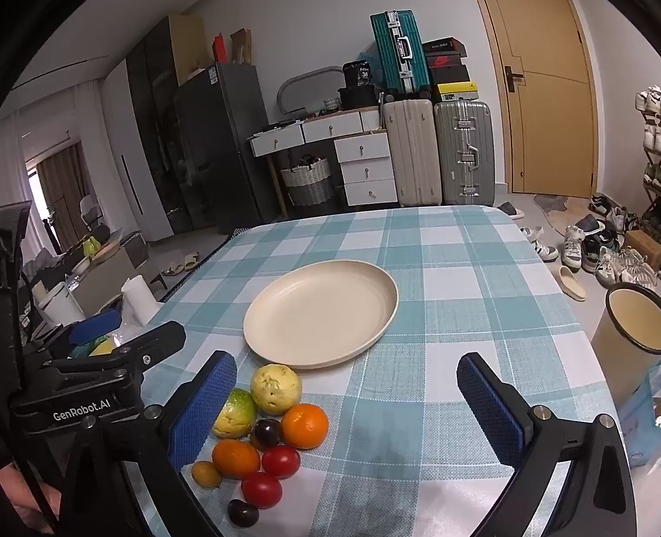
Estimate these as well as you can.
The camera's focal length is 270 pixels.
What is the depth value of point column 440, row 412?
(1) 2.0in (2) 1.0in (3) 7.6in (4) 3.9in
3

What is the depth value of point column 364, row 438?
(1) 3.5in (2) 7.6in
2

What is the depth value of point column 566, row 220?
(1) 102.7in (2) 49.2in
2

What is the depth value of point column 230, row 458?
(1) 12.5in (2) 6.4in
2

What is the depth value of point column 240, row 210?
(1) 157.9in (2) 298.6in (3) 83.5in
3

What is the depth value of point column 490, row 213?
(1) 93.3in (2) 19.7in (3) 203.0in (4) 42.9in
2

